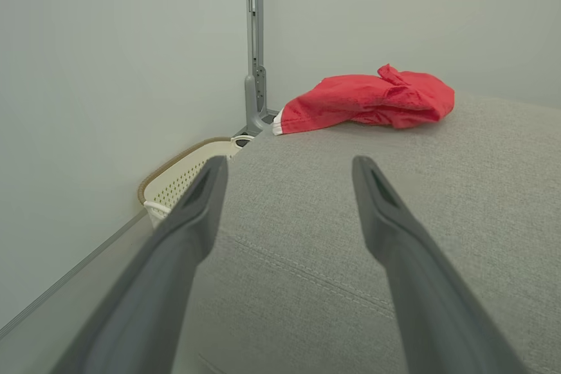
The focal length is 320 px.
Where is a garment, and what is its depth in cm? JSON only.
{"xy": [372, 101], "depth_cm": 38.5}
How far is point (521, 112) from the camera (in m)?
0.475
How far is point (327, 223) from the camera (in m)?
0.304
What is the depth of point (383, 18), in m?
0.859
